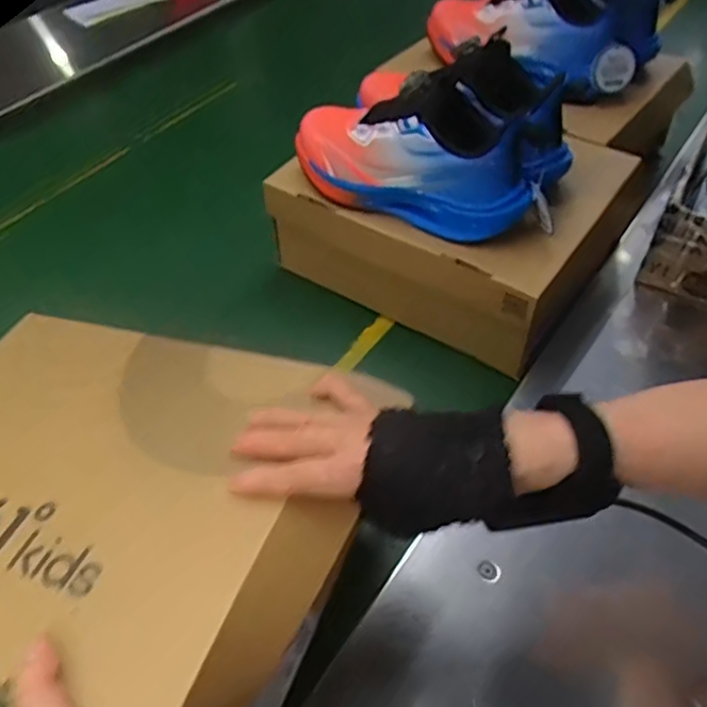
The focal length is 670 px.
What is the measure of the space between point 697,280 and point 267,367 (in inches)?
17.54

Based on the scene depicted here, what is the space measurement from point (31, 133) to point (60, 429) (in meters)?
0.69

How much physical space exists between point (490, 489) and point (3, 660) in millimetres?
260

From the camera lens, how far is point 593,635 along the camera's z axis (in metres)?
0.57

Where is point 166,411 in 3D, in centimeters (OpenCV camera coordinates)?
(-12.3, 3.8, 44.0)

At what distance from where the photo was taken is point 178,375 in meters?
0.46

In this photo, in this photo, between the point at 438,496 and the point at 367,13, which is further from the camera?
the point at 367,13

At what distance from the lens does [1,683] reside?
330 millimetres

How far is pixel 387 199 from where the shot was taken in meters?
0.60

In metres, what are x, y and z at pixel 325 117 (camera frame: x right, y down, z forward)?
(-0.026, -0.221, 0.627)

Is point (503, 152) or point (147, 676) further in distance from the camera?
point (503, 152)

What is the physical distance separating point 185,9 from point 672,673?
1.16 metres

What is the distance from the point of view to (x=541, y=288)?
560mm

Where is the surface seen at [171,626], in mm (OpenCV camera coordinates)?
(-91, 136, 334)

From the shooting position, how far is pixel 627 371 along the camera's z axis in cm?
76.1

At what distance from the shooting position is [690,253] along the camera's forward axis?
0.63 metres

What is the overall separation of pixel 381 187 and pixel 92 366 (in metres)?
0.29

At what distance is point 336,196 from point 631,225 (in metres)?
0.31

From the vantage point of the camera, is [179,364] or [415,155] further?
[415,155]

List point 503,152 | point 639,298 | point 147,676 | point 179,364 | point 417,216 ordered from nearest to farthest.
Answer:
point 147,676
point 179,364
point 503,152
point 417,216
point 639,298

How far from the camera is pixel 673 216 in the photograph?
600 mm

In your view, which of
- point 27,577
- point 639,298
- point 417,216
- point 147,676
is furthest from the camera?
point 639,298

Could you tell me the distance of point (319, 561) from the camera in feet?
1.20
